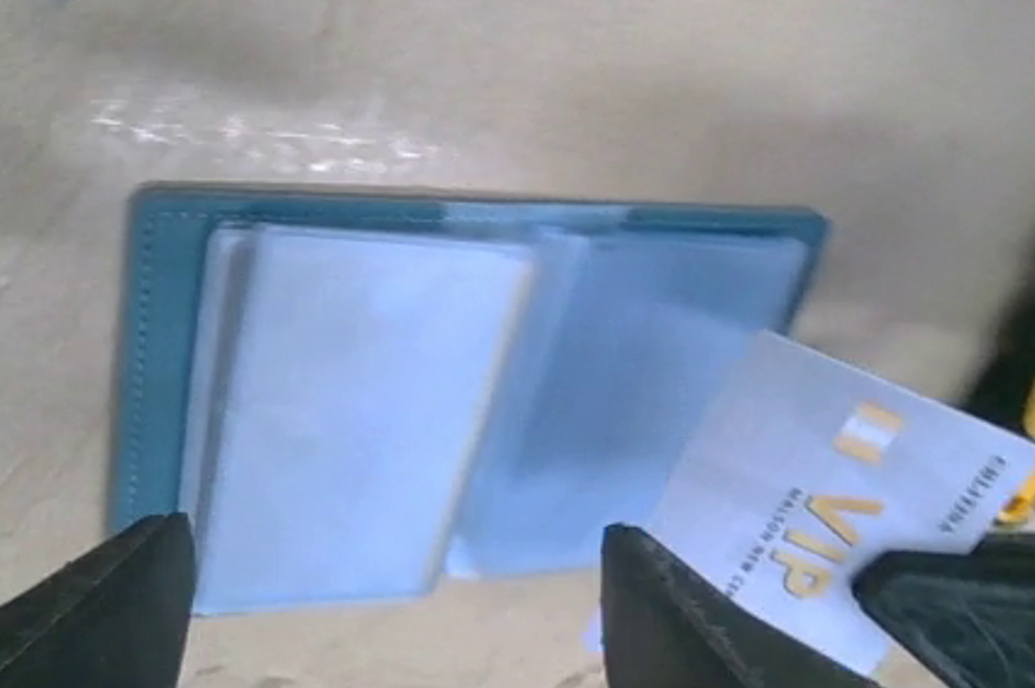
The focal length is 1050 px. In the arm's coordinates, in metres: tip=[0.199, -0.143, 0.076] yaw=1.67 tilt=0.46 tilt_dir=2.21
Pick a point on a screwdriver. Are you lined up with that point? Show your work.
Screwdriver: pixel (1031, 384)
Going straight down, the gripper lands at: (270, 314)
Offset right in the picture ≈ 0.212 m
Offset up in the picture ≈ -0.067 m
Picture right, in the arm's axes = (cos(yaw), sin(yaw)) = (cos(1.67), sin(1.67)) = (-0.099, 0.995)
Picture up, in the arm's axes = (-sin(yaw), cos(yaw)) = (-0.995, -0.099)
Move = offset right × picture right + offset up × picture up = 0.212 × (-0.099, 0.995) + (-0.067) × (-0.995, -0.099) = (0.046, 0.218) m
New position = tip + move = (0.199, -0.143) + (0.046, 0.218) = (0.245, 0.075) m
Distance to move = √(0.046² + 0.218²) = 0.223 m
Lined up (within 0.02 m)? 0.223 ≥ 0.02, so no
